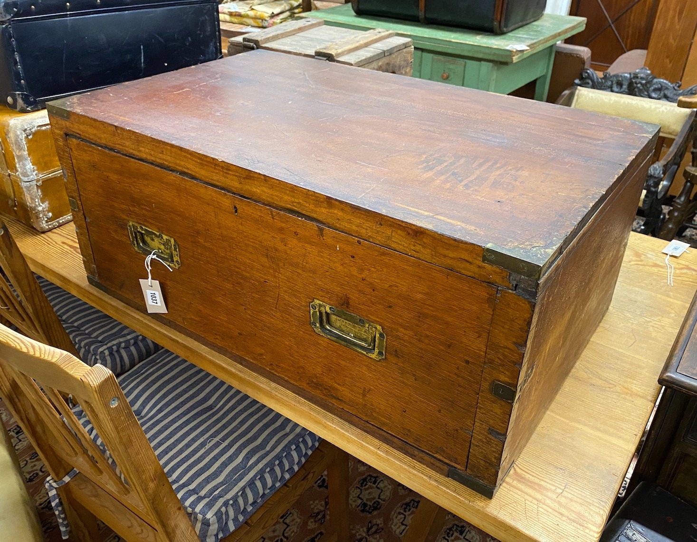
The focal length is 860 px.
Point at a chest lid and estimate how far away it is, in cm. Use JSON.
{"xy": [383, 150], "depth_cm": 120.8}
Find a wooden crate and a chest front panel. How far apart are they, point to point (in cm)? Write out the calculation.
Wooden crate: at (332, 45), depth ≈ 193.4 cm
Chest front panel: at (281, 288), depth ≈ 120.8 cm
Gap in the image plane ≈ 53.8 cm
Depth gap = 193.4 − 120.8 = 72.6 cm
Total distance = √(gap in the image plane² + depth gap²) = √(53.8² + 72.6²) = 90.4 cm
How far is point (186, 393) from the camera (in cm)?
153.5
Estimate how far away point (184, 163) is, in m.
1.215
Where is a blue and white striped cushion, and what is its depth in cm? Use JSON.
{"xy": [212, 442], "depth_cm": 143.7}
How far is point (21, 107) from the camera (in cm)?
154.8
